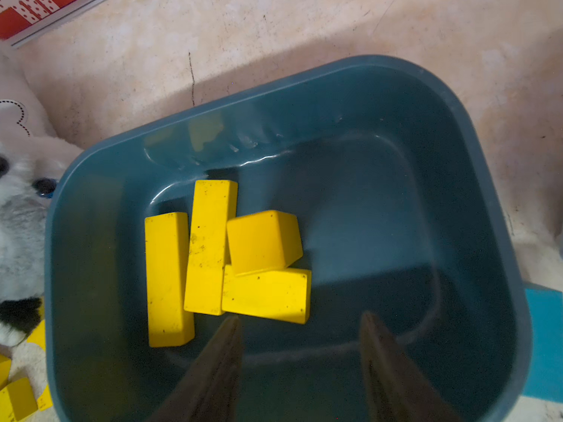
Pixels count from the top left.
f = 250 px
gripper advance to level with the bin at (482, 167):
3.8 centimeters.
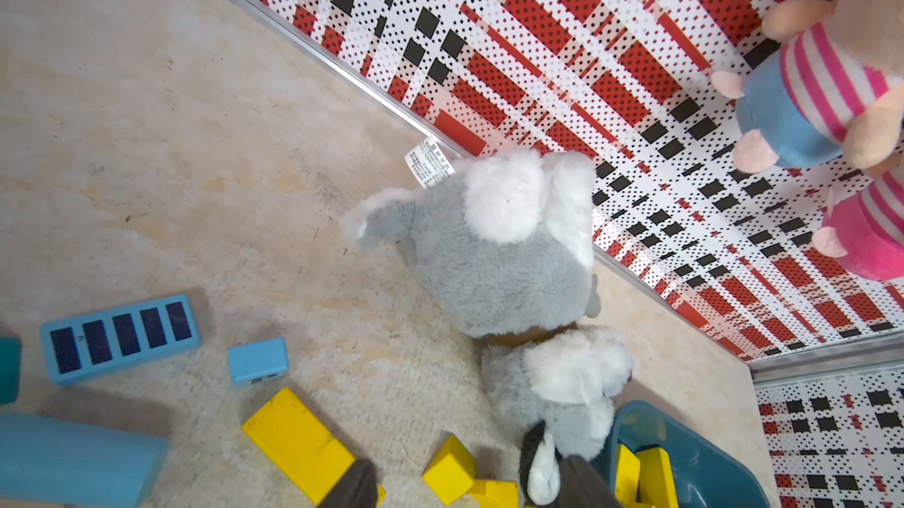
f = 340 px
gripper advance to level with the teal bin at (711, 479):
18.0 centimeters.
